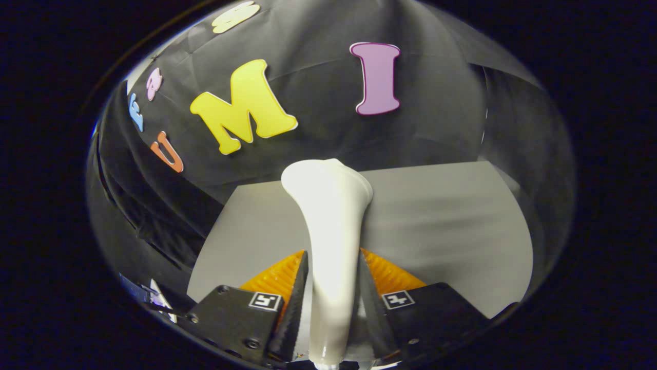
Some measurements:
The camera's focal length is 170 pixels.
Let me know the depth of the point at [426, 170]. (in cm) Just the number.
23.7
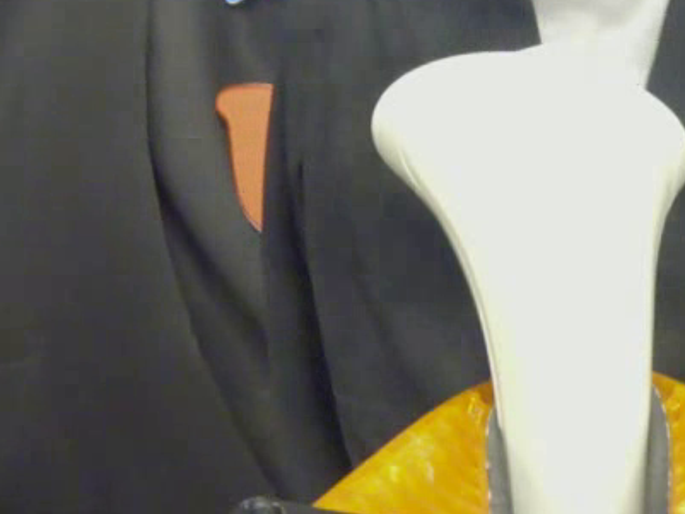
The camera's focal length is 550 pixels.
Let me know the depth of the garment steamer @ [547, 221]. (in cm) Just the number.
12.0
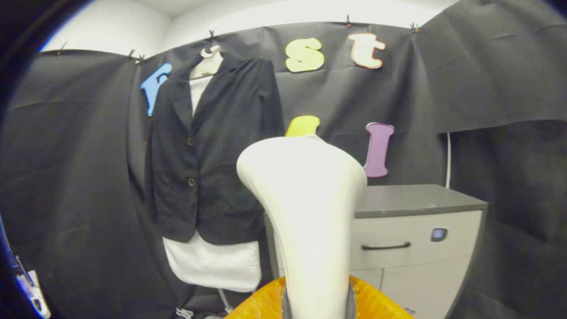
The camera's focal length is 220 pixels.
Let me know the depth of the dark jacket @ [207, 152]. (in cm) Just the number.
58.2
